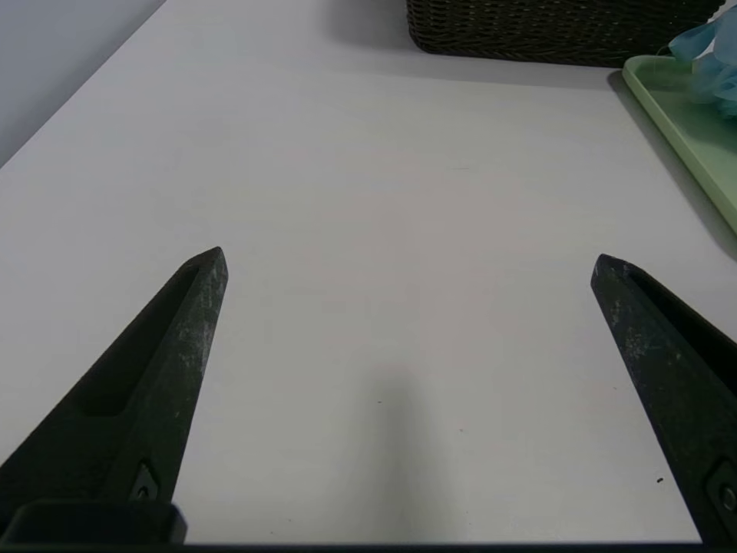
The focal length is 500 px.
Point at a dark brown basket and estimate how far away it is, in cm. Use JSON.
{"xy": [556, 31], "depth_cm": 40.8}
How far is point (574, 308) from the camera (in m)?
0.235
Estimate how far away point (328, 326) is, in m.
0.220
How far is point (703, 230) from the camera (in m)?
0.282
